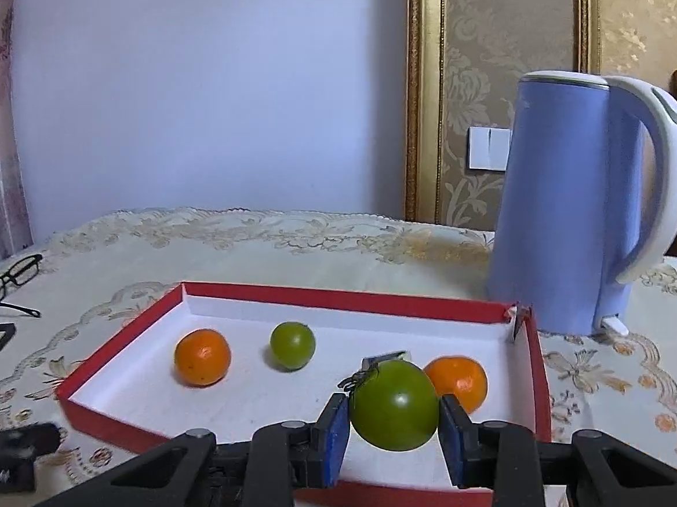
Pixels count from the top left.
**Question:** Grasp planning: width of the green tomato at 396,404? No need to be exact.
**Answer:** 1 inch

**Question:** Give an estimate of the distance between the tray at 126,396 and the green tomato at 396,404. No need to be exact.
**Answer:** 10 inches

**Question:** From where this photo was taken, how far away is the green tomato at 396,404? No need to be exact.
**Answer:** 5 inches

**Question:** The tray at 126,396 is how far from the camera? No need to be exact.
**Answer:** 11 inches

